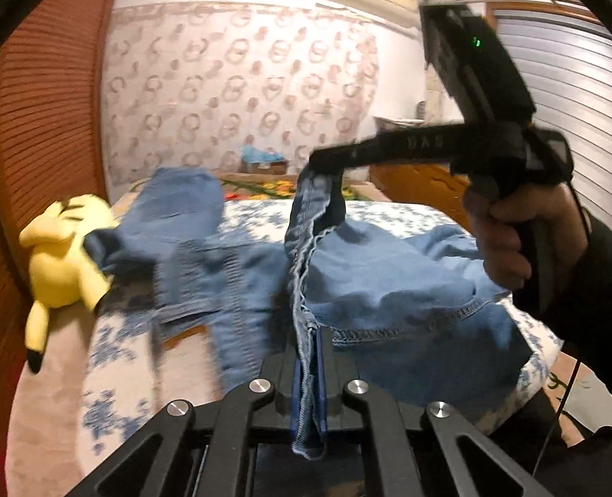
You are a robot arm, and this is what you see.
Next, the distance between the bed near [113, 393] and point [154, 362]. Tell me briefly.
Approximately 5 cm.
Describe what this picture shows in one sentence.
A gripper camera view shows blue denim clothing spread on a blue-and-white floral surface, with a hand holding another black gripper device on the right and a yellow plush toy on the left.
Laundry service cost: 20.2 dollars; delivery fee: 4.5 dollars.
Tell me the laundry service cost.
20.2 dollars
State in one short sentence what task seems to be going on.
Two grippers seem to be handling a denim garment, possibly to fold or spread it.
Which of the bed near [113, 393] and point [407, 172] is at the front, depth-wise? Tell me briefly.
Closer: the bed near [113, 393]
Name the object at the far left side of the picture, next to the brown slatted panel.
A yellow plush toy
